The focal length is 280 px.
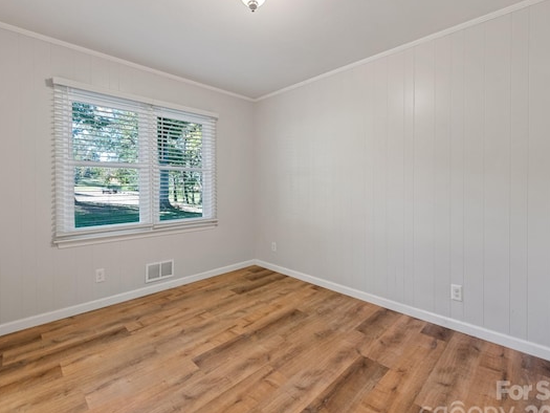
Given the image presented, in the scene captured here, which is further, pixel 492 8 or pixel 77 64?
pixel 77 64

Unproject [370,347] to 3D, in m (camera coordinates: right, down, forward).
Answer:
(0.72, 1.07, 2.20)

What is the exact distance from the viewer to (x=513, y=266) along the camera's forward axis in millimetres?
2154

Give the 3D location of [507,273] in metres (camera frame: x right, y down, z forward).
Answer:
(1.76, 0.50, 2.18)

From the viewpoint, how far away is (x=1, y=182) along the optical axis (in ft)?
7.30

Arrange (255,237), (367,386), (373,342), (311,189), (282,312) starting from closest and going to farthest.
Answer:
(367,386) < (373,342) < (282,312) < (311,189) < (255,237)

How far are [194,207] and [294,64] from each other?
212 cm

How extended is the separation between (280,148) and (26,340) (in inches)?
126

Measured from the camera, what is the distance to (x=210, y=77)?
3242 millimetres

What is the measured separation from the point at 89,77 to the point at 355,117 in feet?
8.92

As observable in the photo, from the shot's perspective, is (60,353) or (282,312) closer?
(60,353)

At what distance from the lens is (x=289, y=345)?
223cm

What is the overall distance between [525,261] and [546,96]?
1.18 metres

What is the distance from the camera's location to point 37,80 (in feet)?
7.61

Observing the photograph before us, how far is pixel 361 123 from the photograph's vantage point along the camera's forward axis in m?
2.92

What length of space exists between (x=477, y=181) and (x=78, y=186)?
3.55m

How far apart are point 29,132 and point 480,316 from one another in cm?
407

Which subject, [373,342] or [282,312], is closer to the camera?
[373,342]

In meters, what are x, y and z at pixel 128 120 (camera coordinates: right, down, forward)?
(-1.58, -0.94, 2.89)

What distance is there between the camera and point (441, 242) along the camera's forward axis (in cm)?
249

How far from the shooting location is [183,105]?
3.30 m

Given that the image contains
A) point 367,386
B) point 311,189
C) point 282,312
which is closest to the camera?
point 367,386

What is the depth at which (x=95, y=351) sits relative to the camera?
6.92 feet
